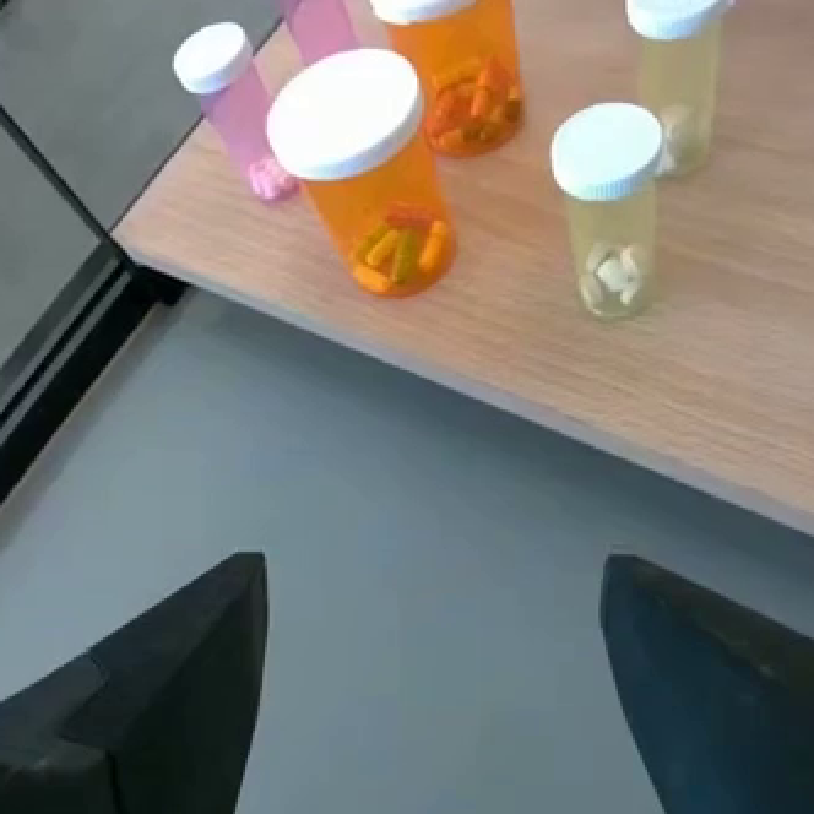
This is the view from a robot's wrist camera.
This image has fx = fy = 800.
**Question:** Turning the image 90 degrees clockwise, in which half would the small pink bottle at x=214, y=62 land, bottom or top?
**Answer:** top

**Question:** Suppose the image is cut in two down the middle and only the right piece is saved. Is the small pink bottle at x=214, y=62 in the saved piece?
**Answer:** no

